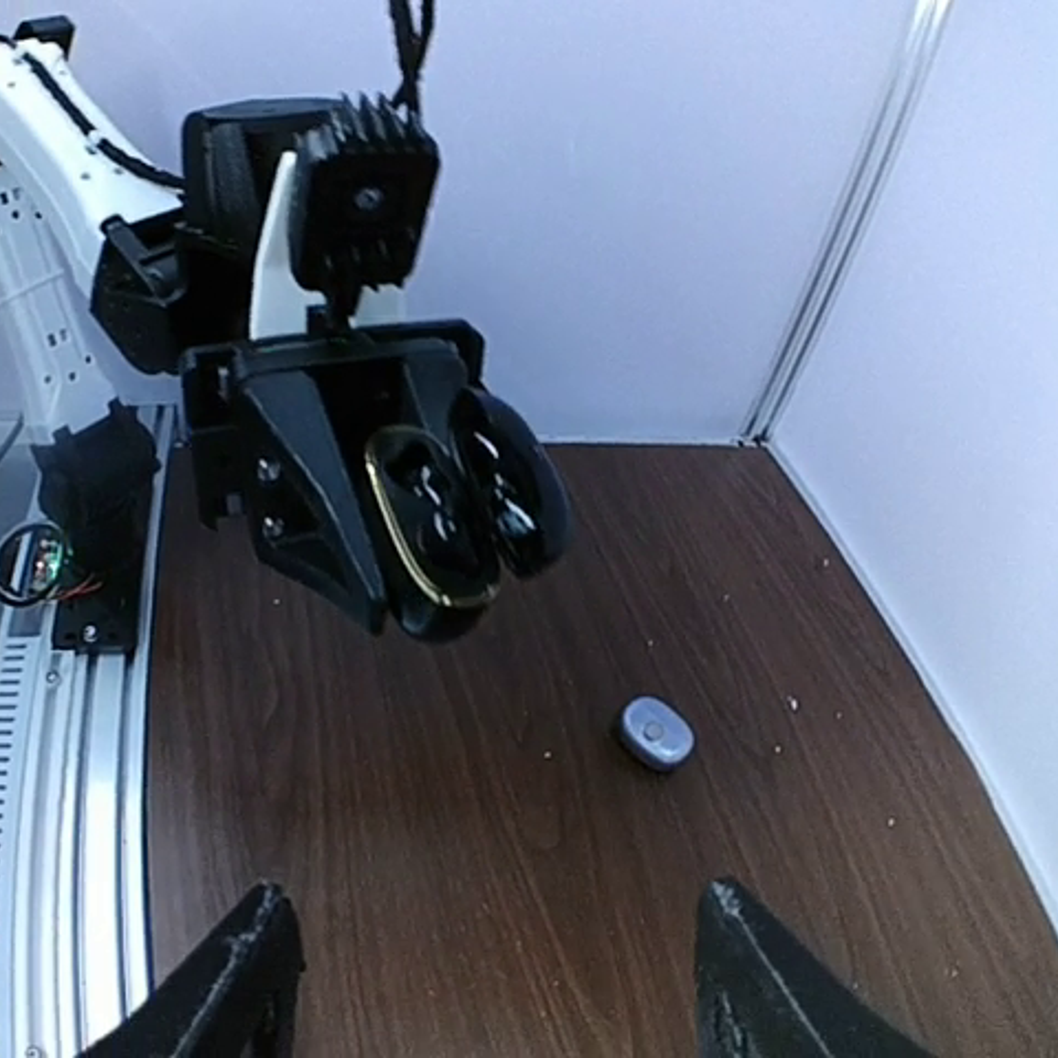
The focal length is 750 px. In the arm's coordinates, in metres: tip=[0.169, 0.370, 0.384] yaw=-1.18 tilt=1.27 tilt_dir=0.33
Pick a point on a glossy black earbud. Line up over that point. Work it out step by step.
Glossy black earbud: pixel (514, 479)
Going straight down, the gripper lands: below the picture
Gap right in the picture ≈ 0.007 m
Gap up in the picture ≈ 0.105 m
Picture right, in the arm's axes = (cos(yaw), sin(yaw)) = (cos(-1.18), sin(-1.18)) = (0.381, -0.925)
Picture up, in the arm's axes = (-sin(yaw), cos(yaw)) = (0.925, 0.381)
Move = gap right × picture right + gap up × picture up = 0.007 × (0.381, -0.925) + 0.105 × (0.925, 0.381) = (0.100, 0.034) m
Goal = tip + move = (0.169, 0.370) + (0.100, 0.034) = (0.269, 0.404) m
Length of the move = √(0.100² + 0.034²) = 0.106 m
Lined up before moving (within 0.02 m)? 0.106 ≥ 0.02, so no
